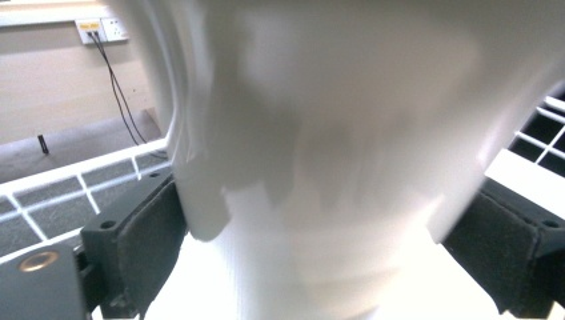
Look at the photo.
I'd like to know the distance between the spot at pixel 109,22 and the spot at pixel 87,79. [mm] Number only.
278
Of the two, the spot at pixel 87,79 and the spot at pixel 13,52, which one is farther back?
spot at pixel 87,79
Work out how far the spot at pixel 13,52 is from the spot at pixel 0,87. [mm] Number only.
157
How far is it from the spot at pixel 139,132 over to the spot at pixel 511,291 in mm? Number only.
1736
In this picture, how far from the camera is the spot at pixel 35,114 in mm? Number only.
1245
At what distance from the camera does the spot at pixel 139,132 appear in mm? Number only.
1577
